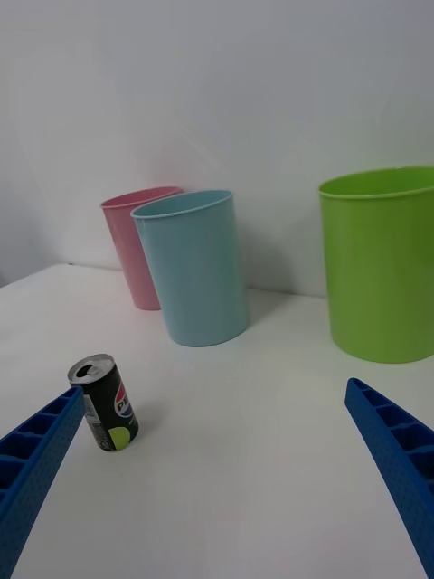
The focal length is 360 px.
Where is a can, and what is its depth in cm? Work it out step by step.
Location: (103, 402)
Opposite edges: (86, 357), (122, 449)
Size in pixels = √((122 − 86)² + (449 − 357)²) = 99 px
True size ≈ 11.6 cm
Distance from the camera = focal length × true size / size in pixels = 360 × 11.6 / 99 = 42.2 cm
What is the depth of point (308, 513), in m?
0.309
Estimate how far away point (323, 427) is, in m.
0.391
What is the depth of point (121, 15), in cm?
65.4
